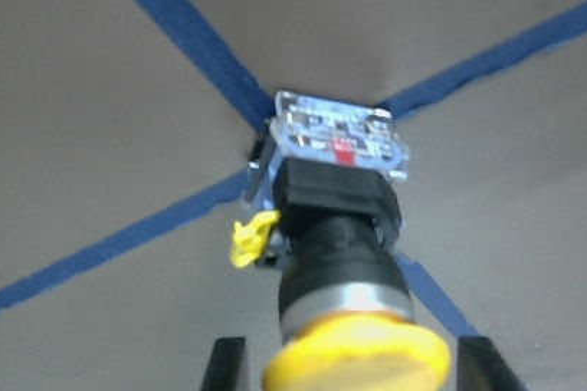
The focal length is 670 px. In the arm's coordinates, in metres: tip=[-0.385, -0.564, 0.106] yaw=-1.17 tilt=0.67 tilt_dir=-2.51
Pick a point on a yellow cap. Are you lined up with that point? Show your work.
Yellow cap: pixel (353, 373)
Spot straight below the gripper: (354, 367)
Error right in the image ≈ -0.001 m
Error up in the image ≈ 0.008 m
Image right, in the arm's axes = (cos(yaw), sin(yaw)) = (cos(-1.17), sin(-1.17)) = (0.390, -0.921)
Image up, in the arm's axes = (-sin(yaw), cos(yaw)) = (0.921, 0.390)
Move = error right · image right + error up · image up = -0.001 · (0.390, -0.921) + 0.008 · (0.921, 0.390) = (0.007, 0.004) m
Goal = tip + move = (-0.385, -0.564) + (0.007, 0.004) = (-0.378, -0.560) m
Distance to move = √(0.007² + 0.004²) = 0.008 m
Lined up (within 0.02 m)? 0.008 < 0.02, so yes
